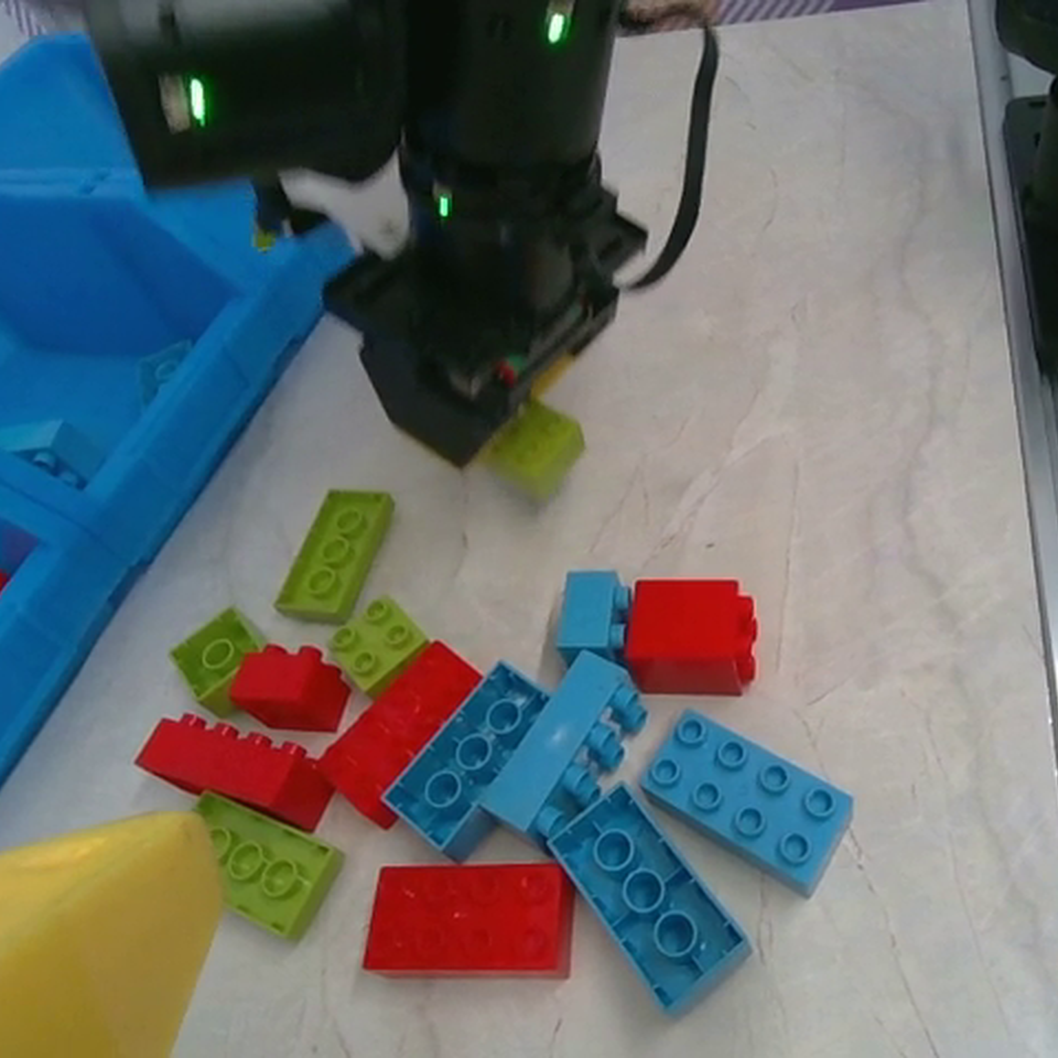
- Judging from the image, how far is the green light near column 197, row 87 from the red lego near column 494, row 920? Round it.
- 9in
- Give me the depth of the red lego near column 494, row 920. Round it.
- 11in
